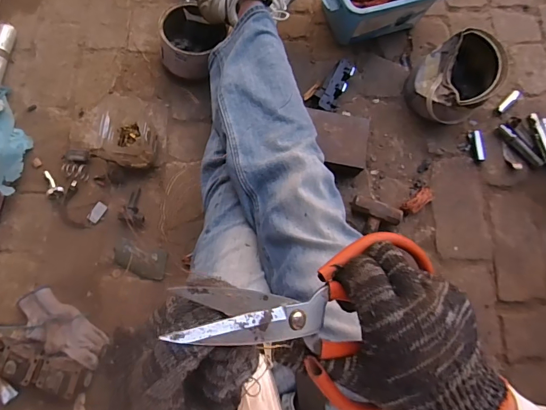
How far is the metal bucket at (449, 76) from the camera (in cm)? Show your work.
Opposite edges: (414, 113), (497, 39)
Actual size ≈ 23.2 cm
Apparent size = √((497 − 414)² + (113 − 39)²) = 111 px
Focal length ≈ 380 px
Distance from the camera = focal length × actual size ÷ apparent size = 380 × 23.2 ÷ 111 = 79.4 cm
